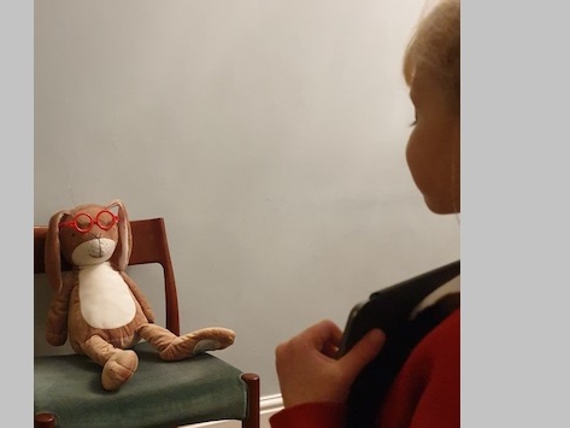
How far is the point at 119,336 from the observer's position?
1.32 m

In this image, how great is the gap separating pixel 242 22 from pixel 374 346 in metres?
0.47

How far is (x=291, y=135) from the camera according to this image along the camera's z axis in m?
1.08

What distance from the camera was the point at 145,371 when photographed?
1306 mm

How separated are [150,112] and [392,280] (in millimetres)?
437

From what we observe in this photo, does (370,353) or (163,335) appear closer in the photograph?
(370,353)

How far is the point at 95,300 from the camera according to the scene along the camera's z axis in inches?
52.4

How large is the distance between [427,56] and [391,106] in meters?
0.09

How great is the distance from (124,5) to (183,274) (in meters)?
0.39

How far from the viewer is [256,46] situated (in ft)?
3.59

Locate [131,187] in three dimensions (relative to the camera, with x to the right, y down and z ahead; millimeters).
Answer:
(-220, -38, 1161)

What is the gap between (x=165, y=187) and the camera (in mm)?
1156

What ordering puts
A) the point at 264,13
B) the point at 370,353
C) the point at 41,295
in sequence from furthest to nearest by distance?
the point at 41,295 → the point at 264,13 → the point at 370,353

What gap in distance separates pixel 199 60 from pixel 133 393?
53cm

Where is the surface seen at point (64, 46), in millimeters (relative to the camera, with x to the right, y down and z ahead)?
(-304, -231, 1109)

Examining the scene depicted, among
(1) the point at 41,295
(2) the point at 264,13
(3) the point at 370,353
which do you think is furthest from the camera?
(1) the point at 41,295

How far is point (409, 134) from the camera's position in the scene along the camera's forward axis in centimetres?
90

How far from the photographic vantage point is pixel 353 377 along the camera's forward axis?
2.95ft

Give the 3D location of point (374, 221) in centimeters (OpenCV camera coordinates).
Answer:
(11, 1, 102)

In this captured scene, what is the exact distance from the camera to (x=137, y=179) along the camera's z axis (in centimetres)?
116

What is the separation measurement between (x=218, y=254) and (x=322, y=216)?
0.19 m

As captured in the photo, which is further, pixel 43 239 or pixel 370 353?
pixel 43 239

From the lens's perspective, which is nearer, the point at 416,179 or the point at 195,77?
the point at 416,179
